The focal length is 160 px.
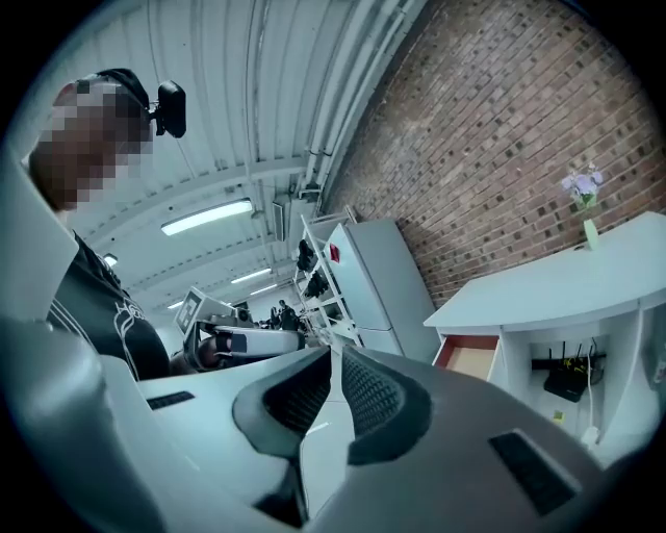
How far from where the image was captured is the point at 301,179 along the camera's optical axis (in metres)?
1.98

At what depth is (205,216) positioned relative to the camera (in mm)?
1548

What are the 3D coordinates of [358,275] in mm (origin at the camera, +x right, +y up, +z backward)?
(180, -77, -1184)

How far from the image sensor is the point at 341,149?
1677mm

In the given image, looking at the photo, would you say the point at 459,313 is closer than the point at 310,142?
Yes

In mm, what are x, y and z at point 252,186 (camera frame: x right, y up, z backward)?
(-1093, 1041, -1822)

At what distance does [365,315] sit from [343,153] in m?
1.89

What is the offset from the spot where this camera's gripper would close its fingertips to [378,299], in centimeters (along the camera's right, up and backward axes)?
(32.4, -19.6, -100.3)

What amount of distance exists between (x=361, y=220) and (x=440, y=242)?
100.8 centimetres

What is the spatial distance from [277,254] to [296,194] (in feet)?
6.98

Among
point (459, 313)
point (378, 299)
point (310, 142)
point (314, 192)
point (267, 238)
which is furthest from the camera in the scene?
point (267, 238)

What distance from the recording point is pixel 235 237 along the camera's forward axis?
9.061 ft

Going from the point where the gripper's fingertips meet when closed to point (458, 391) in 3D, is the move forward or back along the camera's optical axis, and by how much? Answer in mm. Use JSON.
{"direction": "back", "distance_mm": 62}

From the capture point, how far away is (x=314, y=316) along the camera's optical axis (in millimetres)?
2693

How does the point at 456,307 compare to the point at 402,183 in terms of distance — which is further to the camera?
the point at 402,183

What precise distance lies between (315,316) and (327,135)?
2.63 meters

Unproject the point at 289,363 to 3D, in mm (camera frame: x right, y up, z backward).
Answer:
(-26, -57, -81)

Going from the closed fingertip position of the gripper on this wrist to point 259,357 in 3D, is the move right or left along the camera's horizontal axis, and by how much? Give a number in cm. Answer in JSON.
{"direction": "left", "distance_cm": 7.7}

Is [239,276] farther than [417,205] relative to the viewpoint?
Yes

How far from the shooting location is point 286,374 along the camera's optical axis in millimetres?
68

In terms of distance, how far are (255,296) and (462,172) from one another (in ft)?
15.44

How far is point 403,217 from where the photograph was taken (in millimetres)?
1362

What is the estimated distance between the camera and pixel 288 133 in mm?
1497

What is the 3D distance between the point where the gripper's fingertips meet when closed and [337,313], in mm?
2567

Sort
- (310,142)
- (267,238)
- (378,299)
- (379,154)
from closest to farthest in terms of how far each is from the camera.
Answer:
(378,299) < (379,154) < (310,142) < (267,238)

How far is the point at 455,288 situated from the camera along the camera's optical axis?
109.4 centimetres

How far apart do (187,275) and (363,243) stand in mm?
3879
